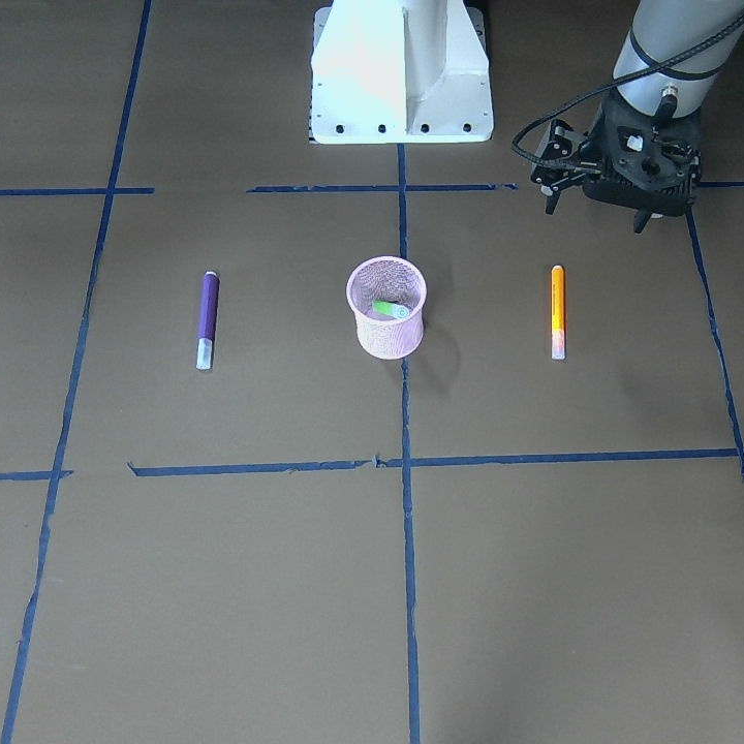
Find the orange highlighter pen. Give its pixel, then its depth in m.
(558, 274), 0.941 m
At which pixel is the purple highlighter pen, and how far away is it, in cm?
(209, 299), 90.1 cm
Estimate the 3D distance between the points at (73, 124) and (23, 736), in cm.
78.7
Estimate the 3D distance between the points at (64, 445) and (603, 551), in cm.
62.8
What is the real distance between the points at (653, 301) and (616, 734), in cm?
52.0
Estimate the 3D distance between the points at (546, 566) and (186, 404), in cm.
46.1
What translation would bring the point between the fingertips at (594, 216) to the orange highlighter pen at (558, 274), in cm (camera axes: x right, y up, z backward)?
-0.5, -2.7, -21.9
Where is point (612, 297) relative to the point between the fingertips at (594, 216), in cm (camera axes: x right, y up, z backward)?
6.5, -5.7, -21.5
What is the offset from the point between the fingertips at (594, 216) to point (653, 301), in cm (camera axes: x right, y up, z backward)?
12.0, -6.2, -21.8
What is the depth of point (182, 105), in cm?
103.6
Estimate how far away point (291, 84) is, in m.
1.07
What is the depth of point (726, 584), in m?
0.79
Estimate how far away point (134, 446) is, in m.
0.83
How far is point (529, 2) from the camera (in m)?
1.15
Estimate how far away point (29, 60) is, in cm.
106.2
